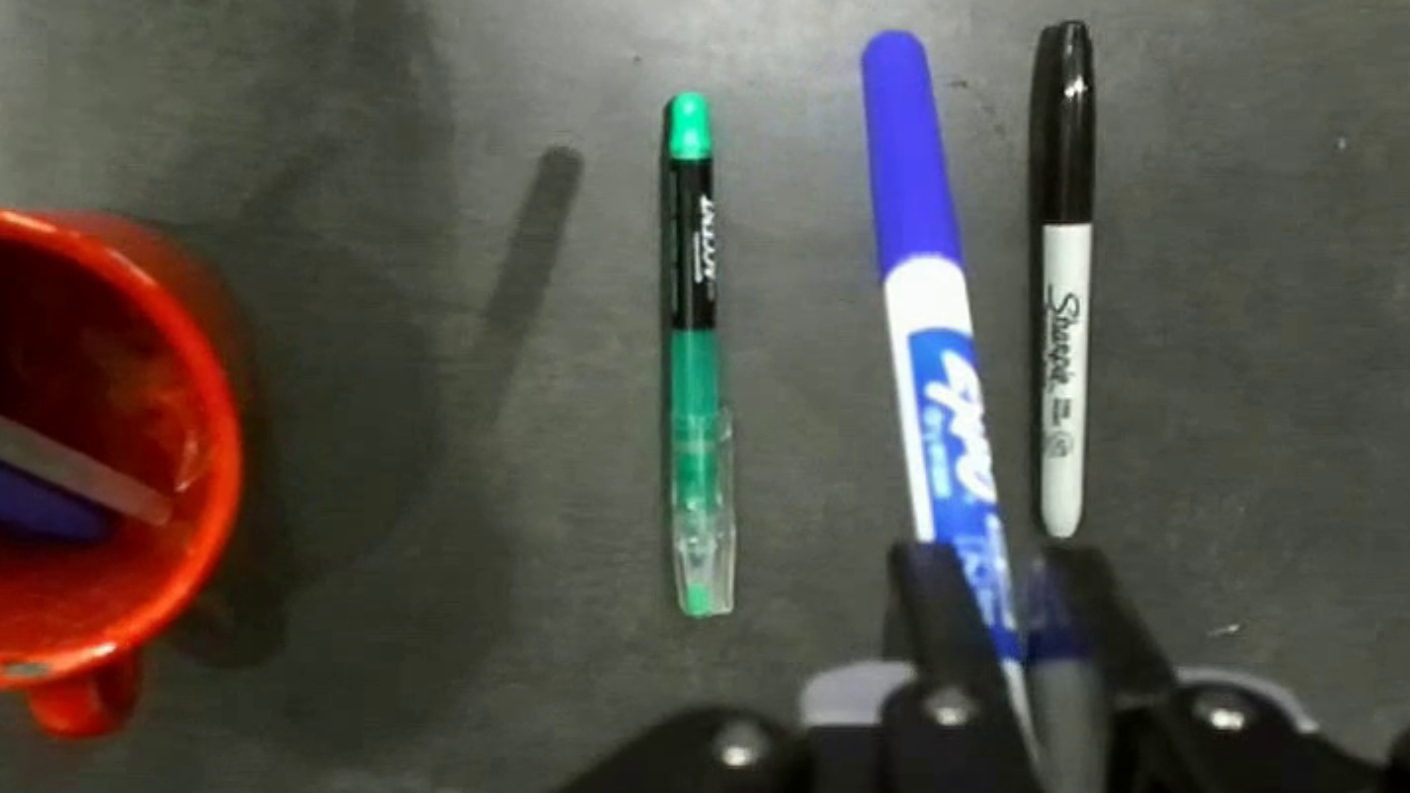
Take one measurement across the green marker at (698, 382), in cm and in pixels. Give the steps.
Physical size ≈ 13.2 cm
Edge pixels: (691, 93), (705, 615)
Size in pixels = √((705 - 691)² + (615 - 93)²) = 522 px
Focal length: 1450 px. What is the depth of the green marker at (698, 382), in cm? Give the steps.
Depth = focal length × physical size / size in pixels = 1450 × 13.2 / 522 = 36.7 cm
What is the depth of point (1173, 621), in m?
0.42
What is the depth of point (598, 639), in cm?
38.7
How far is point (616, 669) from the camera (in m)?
0.39
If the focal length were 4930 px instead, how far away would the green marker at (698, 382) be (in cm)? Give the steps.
Depth = focal length × physical size / size in pixels = 4930 × 13.2 / 522 = 124.7 cm
